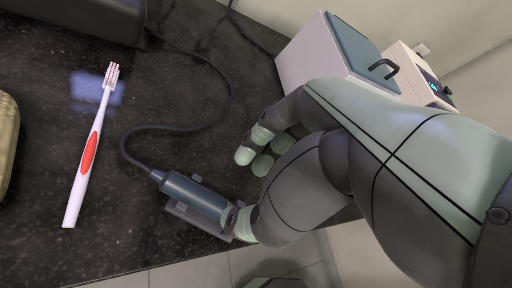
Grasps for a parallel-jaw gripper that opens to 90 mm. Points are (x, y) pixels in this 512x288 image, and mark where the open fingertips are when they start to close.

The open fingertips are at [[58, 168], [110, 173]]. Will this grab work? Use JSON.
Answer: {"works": true}

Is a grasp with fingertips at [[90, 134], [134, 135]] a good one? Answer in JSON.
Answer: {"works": false, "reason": "blocked"}

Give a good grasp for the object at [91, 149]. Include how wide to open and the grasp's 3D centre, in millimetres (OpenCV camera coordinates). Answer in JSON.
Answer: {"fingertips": [[62, 172], [105, 176]], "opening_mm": 32, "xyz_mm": [-156, 28, 204]}

